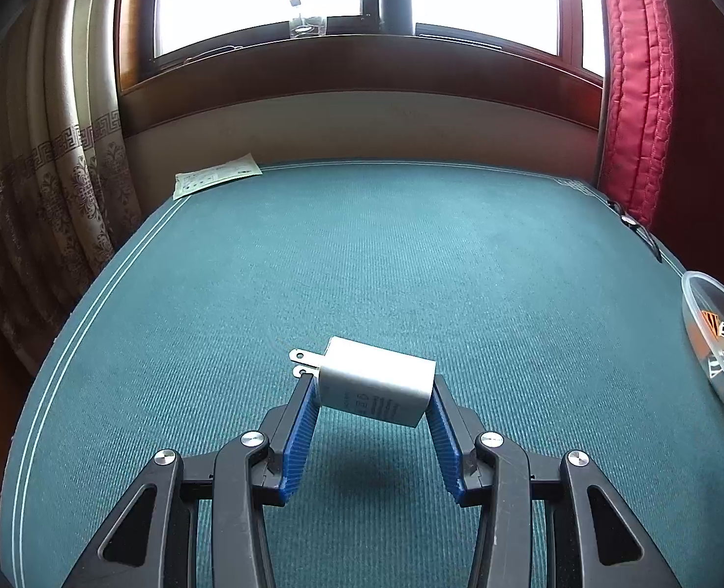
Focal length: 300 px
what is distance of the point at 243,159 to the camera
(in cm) around 47.5 cm
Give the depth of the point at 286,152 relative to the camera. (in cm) around 50.9 cm
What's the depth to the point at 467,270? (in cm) around 23.8 cm
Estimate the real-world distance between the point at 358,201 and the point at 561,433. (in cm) around 30.0 cm
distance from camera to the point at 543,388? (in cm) around 15.1 cm
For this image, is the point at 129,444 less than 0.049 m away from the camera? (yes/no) no
